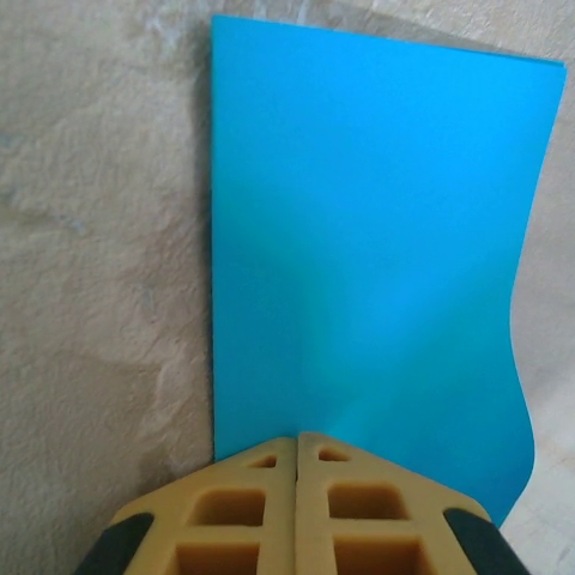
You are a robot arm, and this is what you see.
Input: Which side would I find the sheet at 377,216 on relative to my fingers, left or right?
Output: right
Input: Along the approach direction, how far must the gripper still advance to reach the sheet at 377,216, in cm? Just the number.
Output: 1.4
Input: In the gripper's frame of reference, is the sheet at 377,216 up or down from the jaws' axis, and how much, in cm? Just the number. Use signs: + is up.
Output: 4.5
